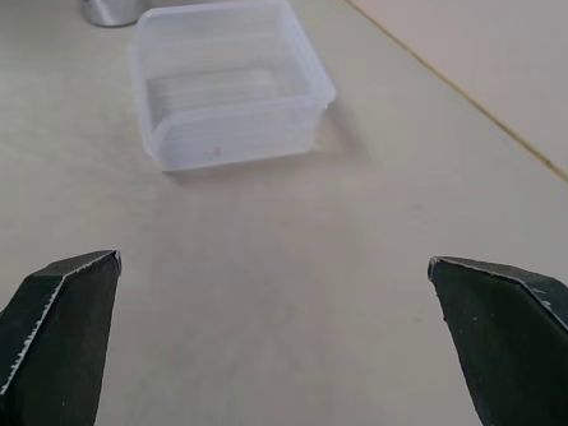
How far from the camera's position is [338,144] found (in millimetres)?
298

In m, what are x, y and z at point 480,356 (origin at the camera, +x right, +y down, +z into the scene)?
(0.033, 0.024, 0.088)

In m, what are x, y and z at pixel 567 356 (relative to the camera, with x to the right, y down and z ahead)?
(0.036, 0.019, 0.068)

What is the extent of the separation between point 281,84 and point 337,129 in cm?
4.9

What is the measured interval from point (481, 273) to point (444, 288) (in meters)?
0.015

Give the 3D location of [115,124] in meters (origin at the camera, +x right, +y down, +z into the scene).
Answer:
(-0.100, -0.053, 0.293)

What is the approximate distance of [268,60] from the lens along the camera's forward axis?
1.087 feet

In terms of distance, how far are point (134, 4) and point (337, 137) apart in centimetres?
17.4

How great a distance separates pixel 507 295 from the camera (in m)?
0.080

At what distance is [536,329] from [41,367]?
0.221 feet

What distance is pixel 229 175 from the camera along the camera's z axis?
27.5 cm

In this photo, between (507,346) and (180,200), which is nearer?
(507,346)

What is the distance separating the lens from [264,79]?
326 mm

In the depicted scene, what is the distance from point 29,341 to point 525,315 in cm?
6.9

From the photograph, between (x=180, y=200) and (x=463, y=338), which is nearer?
(x=463, y=338)

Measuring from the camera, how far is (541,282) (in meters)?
0.078

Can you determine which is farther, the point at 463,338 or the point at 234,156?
the point at 234,156

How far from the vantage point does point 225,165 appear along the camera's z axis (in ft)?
0.917

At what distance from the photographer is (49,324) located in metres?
0.065

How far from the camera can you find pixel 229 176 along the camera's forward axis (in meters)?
0.275

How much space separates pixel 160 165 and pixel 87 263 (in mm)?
191
